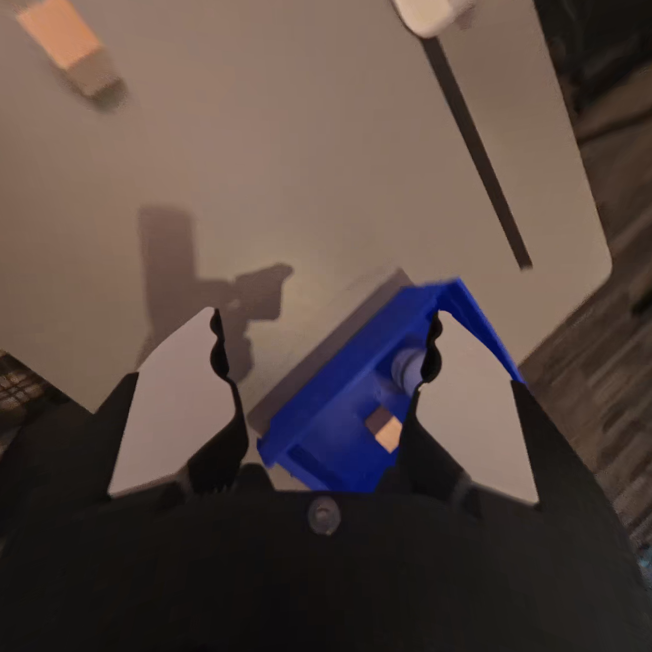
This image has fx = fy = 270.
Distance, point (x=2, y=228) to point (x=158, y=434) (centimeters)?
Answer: 34.5 cm
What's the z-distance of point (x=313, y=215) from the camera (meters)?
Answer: 0.336 m
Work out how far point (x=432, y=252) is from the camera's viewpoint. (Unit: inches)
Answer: 15.5 in
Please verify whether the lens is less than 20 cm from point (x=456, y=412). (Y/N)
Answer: Y
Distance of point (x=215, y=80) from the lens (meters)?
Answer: 0.282 m
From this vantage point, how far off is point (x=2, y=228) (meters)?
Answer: 0.256 m
